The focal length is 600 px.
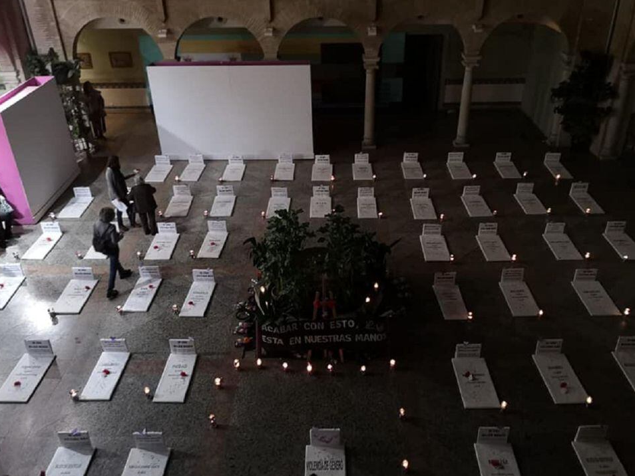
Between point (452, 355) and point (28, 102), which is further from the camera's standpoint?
point (28, 102)

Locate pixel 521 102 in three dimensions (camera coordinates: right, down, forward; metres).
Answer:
(7.03, -4.67, 20.32)

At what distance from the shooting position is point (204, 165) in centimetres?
1662

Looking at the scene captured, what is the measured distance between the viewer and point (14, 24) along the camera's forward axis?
16.0m

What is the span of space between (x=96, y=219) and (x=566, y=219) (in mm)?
10917

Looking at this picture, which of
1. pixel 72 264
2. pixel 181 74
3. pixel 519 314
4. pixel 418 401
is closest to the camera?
pixel 418 401

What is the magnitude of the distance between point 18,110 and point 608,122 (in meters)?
15.0

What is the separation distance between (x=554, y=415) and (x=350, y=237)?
4021 millimetres

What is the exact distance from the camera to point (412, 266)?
39.1 ft

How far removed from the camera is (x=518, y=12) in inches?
620

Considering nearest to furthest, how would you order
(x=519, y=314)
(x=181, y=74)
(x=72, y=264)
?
(x=519, y=314), (x=72, y=264), (x=181, y=74)

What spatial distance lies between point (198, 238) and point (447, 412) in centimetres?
680

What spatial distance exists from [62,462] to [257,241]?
6.16m

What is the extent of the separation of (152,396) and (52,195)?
309 inches

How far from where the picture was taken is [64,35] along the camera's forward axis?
53.9ft

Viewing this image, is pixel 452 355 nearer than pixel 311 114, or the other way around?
pixel 452 355

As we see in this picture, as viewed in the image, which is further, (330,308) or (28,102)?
(28,102)

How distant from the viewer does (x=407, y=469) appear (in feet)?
25.7

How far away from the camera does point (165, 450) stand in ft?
26.7

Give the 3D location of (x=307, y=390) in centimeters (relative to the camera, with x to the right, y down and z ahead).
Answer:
(-15, 233, 912)

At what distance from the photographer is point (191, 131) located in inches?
660

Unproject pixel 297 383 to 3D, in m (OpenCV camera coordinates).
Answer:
(-0.30, 2.26, 9.26)

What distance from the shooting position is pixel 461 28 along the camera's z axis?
1606 cm
